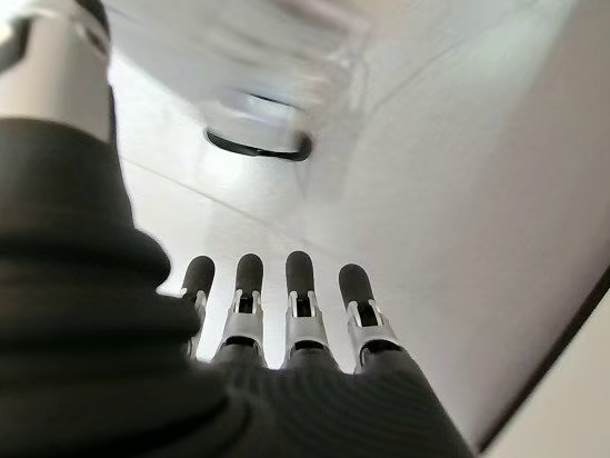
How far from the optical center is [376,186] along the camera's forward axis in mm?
337

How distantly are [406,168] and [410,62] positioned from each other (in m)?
0.091

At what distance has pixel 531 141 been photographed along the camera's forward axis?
13.39 inches

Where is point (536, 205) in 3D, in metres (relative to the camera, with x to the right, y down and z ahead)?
(0.210, -0.025, 0.359)

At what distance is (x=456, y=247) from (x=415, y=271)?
45 millimetres

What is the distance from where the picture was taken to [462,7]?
296mm

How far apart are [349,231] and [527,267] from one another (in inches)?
6.85

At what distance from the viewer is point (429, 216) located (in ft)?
1.155

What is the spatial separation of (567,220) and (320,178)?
0.758ft

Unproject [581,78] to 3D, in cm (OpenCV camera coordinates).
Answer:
(23.1, -12.9, 32.4)

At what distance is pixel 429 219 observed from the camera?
13.91 inches

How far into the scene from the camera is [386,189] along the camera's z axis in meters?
0.339

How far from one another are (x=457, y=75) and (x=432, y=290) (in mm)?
202

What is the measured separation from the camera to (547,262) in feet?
1.241

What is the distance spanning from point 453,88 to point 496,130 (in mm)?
55

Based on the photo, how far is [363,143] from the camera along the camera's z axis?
1.060ft

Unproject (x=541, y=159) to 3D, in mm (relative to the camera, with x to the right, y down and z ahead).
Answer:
(209, -65, 346)

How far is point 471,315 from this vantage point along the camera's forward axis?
0.390 meters
